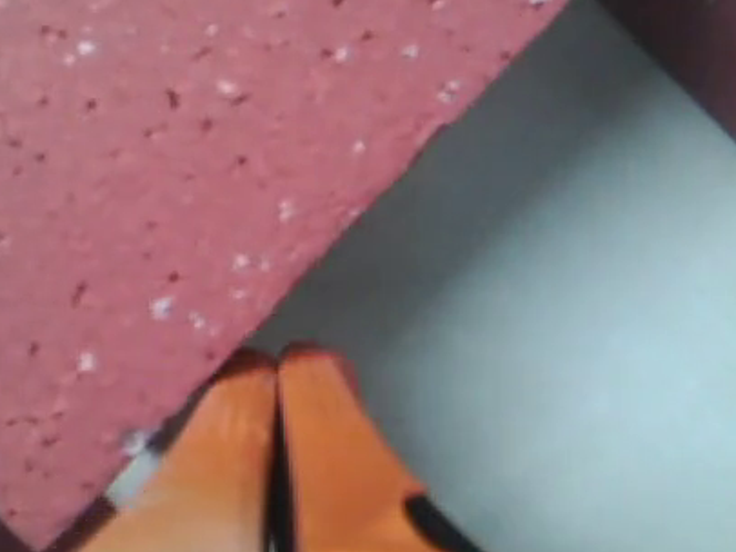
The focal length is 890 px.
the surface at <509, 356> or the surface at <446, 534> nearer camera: the surface at <446, 534>
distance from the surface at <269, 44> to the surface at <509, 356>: 7.4 cm
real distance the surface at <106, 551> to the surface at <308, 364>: 4.1 cm
